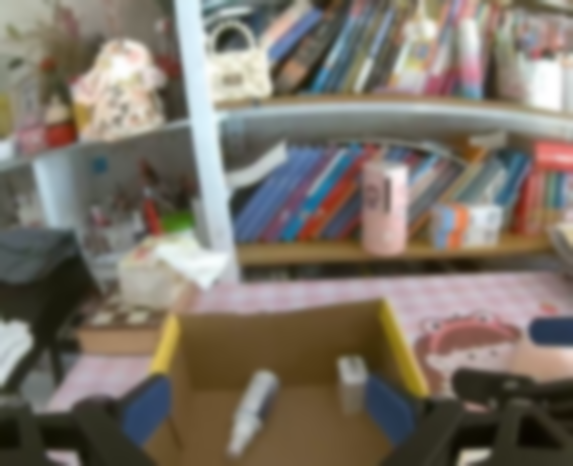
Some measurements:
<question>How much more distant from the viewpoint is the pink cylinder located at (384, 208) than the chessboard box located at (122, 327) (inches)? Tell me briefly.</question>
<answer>Roughly 5.7 inches.</answer>
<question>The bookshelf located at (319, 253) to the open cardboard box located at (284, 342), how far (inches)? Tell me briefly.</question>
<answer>The distance is about 13.0 inches.</answer>
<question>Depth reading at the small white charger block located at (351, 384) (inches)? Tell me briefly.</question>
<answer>14.7 inches.</answer>
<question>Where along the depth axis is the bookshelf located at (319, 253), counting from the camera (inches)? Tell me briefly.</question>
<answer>28.6 inches or so.</answer>
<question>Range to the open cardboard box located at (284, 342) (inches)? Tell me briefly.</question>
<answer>Roughly 16.3 inches.</answer>
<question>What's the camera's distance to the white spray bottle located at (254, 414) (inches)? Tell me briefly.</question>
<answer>14.4 inches.</answer>
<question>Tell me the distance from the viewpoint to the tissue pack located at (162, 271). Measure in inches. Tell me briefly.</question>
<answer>Its depth is about 20.3 inches.</answer>
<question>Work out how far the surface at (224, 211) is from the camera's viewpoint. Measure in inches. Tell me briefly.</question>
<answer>Maybe 26.4 inches.</answer>
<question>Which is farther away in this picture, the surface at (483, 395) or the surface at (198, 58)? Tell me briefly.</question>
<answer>The surface at (198, 58) is deeper.</answer>
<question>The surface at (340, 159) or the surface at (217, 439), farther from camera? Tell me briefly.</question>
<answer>It's the surface at (340, 159).</answer>
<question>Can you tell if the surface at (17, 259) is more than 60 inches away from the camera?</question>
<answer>nope</answer>
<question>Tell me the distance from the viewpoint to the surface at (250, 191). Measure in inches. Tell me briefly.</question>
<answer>30.1 inches, roughly.</answer>
